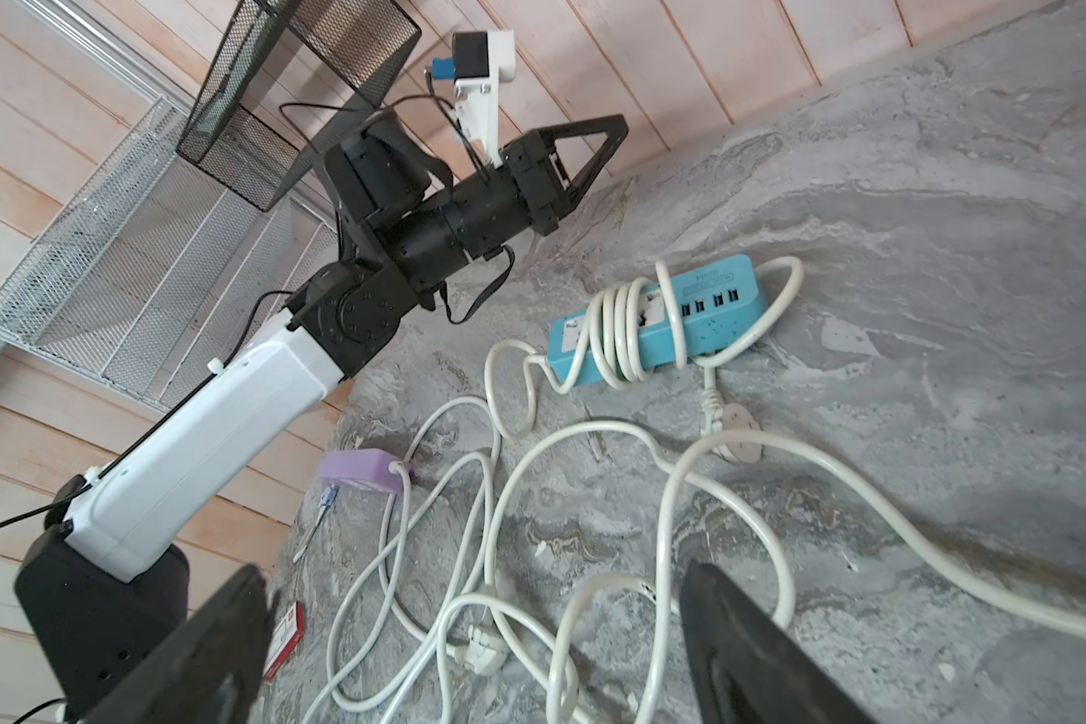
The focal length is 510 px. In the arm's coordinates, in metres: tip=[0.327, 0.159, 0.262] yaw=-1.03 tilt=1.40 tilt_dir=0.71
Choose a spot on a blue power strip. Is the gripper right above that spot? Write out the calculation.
Blue power strip: pixel (714, 314)
Spot straight below the gripper: below the picture
Error right in the picture: about 0.019 m
Error up in the picture: about 0.221 m
Picture right, in the arm's axes = (cos(yaw), sin(yaw)) = (cos(-1.03), sin(-1.03)) = (0.515, -0.857)
Picture up, in the arm's axes = (-sin(yaw), cos(yaw)) = (0.857, 0.515)
Move = error right * picture right + error up * picture up = 0.019 * (0.515, -0.857) + 0.221 * (0.857, 0.515) = (0.199, 0.098) m
New position = tip + move = (0.327, 0.159) + (0.199, 0.098) = (0.526, 0.257) m
Length of the move = sqrt(0.199^2 + 0.098^2) = 0.222 m
Lined up (within 0.02 m)? 0.222 >= 0.02, so no
